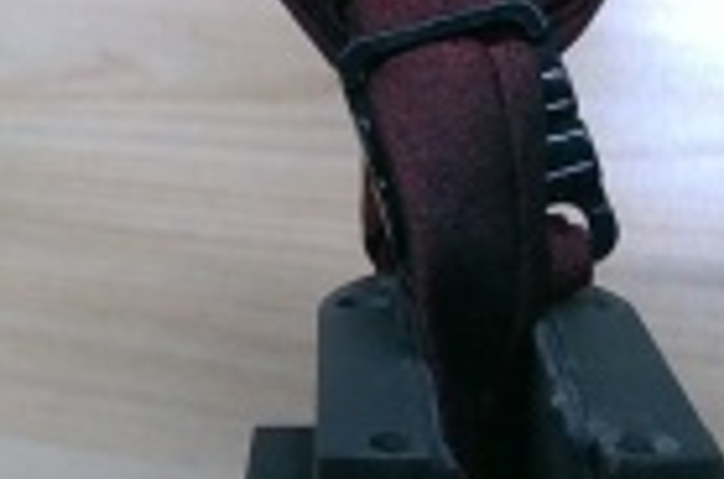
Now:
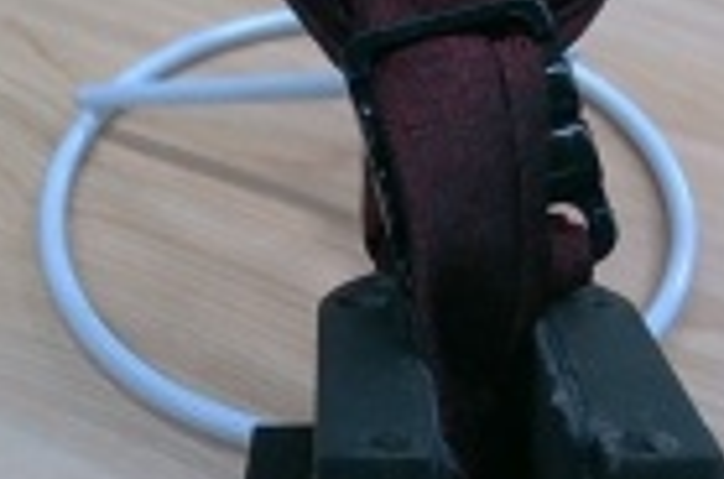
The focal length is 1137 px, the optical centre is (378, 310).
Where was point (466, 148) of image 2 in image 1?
moved
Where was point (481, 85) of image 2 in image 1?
moved
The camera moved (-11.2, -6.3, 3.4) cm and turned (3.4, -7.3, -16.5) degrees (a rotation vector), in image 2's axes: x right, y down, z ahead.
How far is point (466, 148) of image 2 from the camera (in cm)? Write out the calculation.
Same point in image 1: it moved, so can't triangulate
Estimated depth ≈ 9.0 cm
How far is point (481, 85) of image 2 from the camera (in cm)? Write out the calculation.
Same point in image 1: it moved, so can't triangulate
Estimated depth ≈ 8.9 cm
